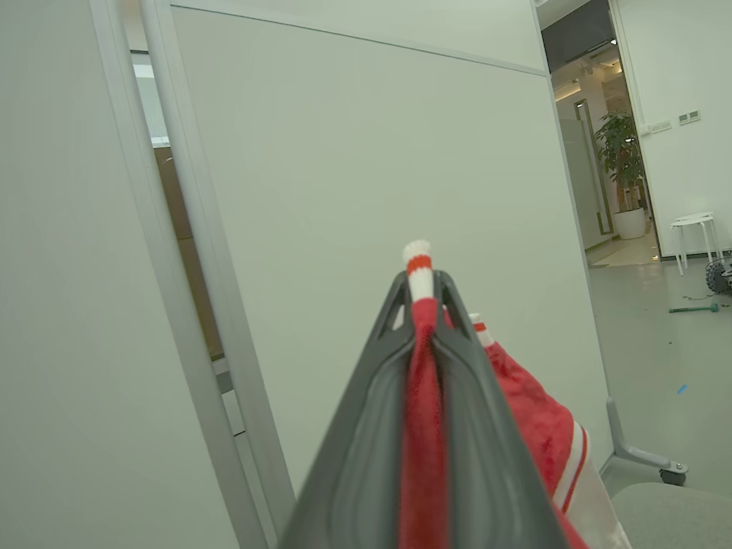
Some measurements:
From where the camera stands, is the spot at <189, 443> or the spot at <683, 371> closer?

The spot at <189, 443>

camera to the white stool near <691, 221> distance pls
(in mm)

~2581 mm

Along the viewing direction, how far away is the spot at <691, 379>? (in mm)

~1388 mm

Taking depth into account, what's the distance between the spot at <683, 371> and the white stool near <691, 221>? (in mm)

~1814 mm

